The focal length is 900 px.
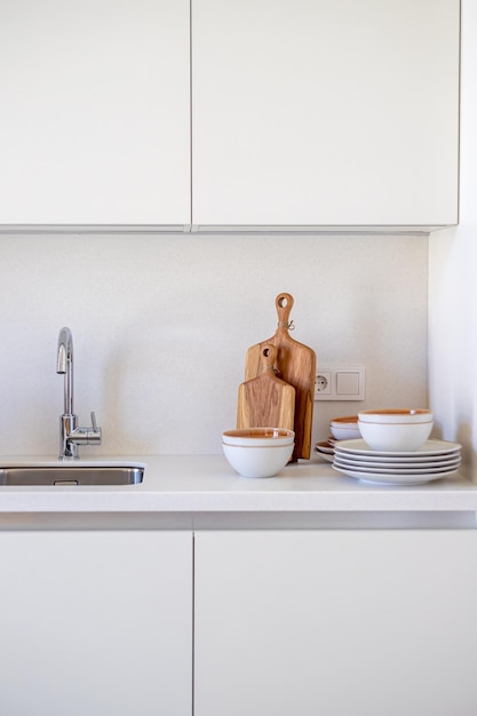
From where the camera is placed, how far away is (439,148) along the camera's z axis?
2.12 m

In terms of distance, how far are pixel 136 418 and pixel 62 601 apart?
2.19ft

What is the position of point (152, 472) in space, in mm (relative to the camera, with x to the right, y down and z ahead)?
(-207, 277, 2160)

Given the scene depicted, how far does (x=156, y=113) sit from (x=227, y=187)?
0.24 meters

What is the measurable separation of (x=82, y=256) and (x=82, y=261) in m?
0.01

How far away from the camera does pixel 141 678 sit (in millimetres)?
1914

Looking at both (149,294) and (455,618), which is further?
(149,294)

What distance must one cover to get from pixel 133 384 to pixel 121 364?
0.21 ft

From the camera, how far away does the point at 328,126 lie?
2.11 m

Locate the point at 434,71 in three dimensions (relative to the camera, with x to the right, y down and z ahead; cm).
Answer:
(46, -68, 211)

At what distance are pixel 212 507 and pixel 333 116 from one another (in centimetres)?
95

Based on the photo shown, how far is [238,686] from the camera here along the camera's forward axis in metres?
1.92

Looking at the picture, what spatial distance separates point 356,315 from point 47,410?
2.91 ft

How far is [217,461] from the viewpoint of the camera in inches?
91.7

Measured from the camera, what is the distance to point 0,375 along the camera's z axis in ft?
8.03

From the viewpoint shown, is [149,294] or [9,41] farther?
[149,294]

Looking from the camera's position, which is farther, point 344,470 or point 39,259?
point 39,259

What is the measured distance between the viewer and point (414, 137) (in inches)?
83.5

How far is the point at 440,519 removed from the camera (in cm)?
195

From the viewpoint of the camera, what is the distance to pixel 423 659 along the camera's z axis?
1930mm

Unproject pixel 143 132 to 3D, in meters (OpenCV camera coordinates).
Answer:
(-0.22, -0.53, 2.10)
